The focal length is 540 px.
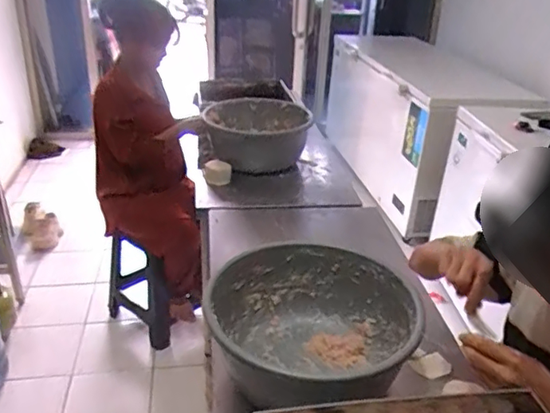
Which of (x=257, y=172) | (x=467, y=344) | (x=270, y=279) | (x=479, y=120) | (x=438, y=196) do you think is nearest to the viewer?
(x=467, y=344)

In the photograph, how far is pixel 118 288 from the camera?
95.81 inches

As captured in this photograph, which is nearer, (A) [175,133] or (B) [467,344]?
(B) [467,344]

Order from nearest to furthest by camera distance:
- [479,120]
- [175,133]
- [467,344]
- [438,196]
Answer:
1. [467,344]
2. [175,133]
3. [479,120]
4. [438,196]

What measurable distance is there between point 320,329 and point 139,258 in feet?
4.424

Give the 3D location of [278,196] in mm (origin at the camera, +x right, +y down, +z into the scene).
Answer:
(12, -33, 1801)

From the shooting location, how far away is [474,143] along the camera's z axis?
254.5cm

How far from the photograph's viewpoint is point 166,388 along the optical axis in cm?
204.2

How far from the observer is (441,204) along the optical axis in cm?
279.2

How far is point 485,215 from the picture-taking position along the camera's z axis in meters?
1.016

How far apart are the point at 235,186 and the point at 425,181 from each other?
141.6 centimetres

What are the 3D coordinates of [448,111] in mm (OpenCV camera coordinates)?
(844, -463, 2649)

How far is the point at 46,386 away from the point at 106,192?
2.497 ft

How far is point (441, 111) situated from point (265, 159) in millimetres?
1292

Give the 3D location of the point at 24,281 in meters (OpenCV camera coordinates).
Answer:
(-1.241, 0.369, 2.695)

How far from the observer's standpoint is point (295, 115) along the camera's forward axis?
1997 millimetres

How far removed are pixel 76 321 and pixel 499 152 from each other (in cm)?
195.2

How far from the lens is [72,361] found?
2124 millimetres

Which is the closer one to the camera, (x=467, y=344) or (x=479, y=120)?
(x=467, y=344)

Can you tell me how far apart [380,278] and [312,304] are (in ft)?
0.510

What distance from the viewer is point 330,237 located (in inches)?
62.83

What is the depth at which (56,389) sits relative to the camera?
203.4cm
